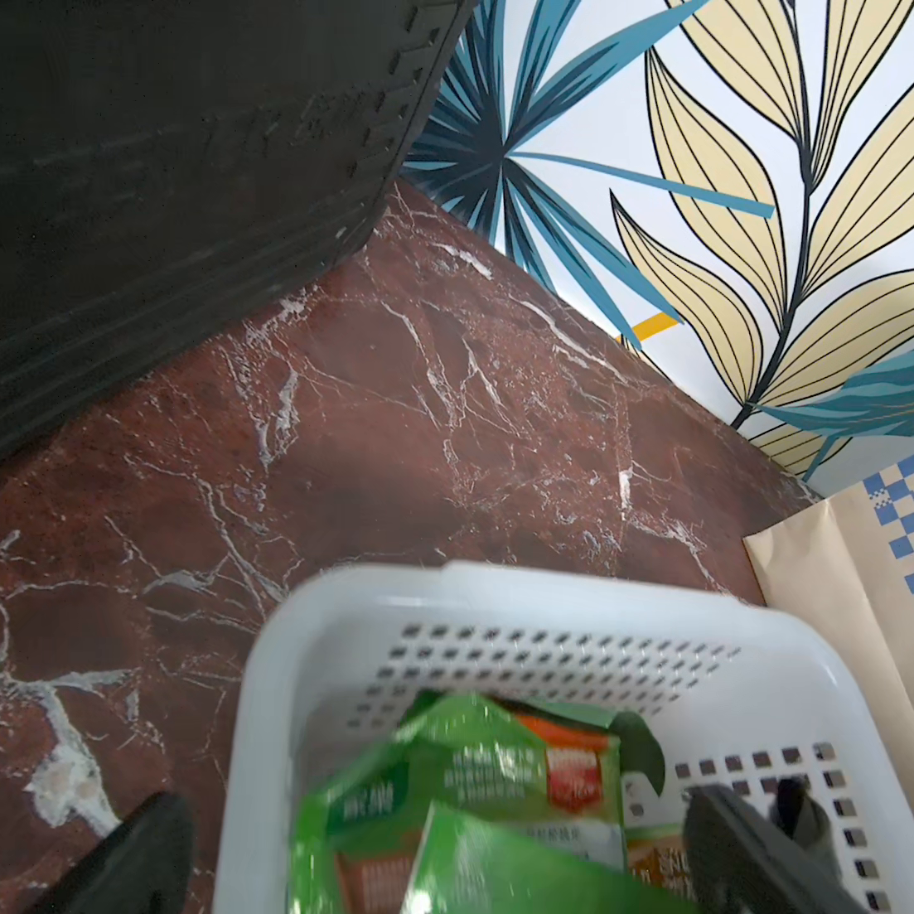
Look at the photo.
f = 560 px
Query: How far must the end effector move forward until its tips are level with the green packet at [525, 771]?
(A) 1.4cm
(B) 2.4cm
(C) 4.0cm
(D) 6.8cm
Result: D
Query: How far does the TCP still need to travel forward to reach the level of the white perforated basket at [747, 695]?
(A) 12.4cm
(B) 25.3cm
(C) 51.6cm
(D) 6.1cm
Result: A
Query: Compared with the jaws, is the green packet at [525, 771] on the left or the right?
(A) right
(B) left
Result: A
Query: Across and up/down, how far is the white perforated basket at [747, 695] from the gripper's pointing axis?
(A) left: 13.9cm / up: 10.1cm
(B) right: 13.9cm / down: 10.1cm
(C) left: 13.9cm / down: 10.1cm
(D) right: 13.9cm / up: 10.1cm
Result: B
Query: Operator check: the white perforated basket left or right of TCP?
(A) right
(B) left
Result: A
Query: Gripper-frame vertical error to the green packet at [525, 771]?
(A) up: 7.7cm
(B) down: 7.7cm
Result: B
